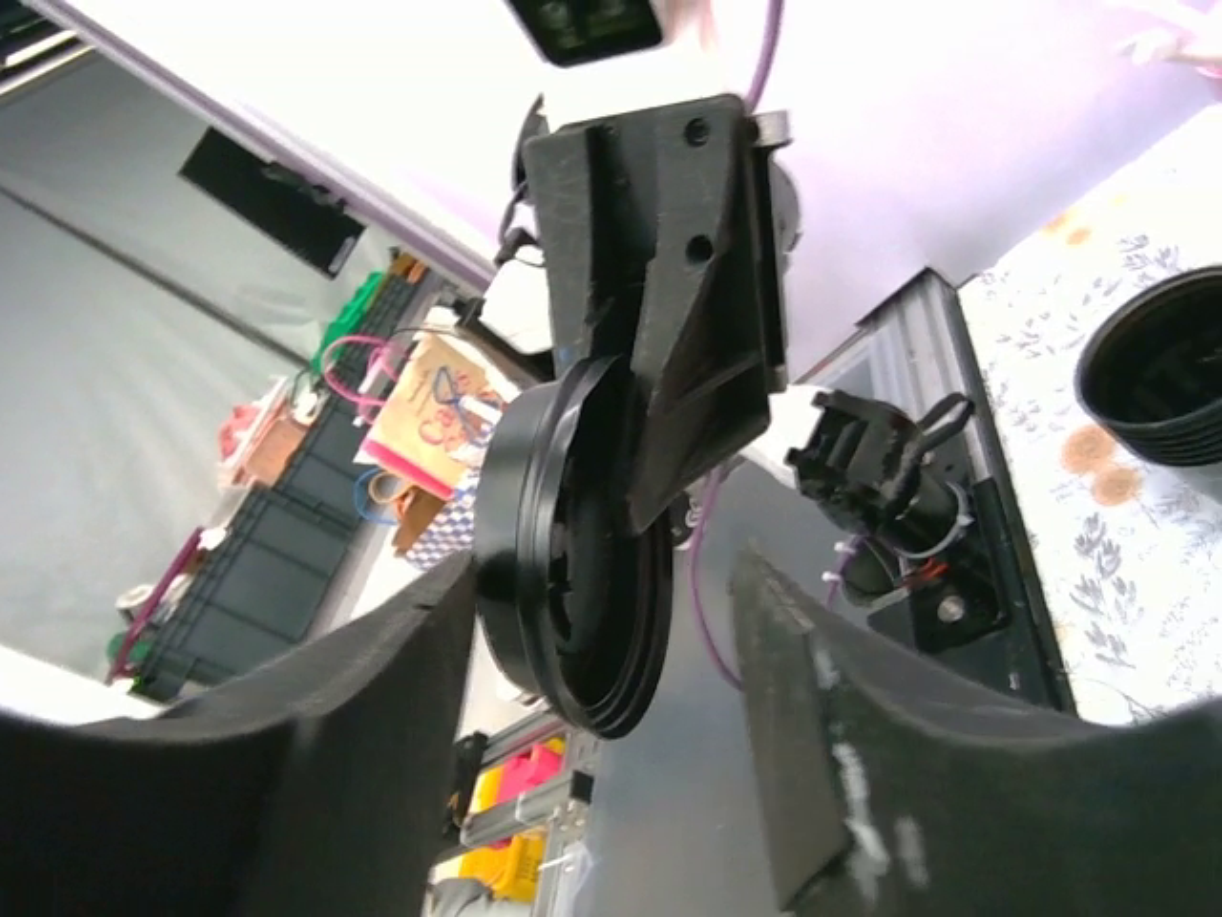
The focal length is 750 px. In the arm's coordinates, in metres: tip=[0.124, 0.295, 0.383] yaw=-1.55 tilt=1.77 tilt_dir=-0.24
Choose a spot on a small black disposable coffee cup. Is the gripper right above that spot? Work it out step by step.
Small black disposable coffee cup: at (1152, 363)
Going straight down, the gripper lands at: (604, 563)
Error right in the image ≈ 0.124 m
Error up in the image ≈ 0.242 m
Image right, in the arm's axes = (cos(yaw), sin(yaw)) = (cos(-1.55), sin(-1.55)) = (0.021, -1.000)
Image up, in the arm's axes = (-sin(yaw), cos(yaw)) = (1.000, 0.021)
Move = error right · image right + error up · image up = 0.124 · (0.021, -1.000) + 0.242 · (1.000, 0.021) = (0.245, -0.119) m
Target = tip + move = (0.124, 0.295) + (0.245, -0.119) = (0.369, 0.176) m
Length of the move = √(0.245² + (-0.119)²) = 0.272 m
Lined up (within 0.02 m)? 0.272 ≥ 0.02, so no
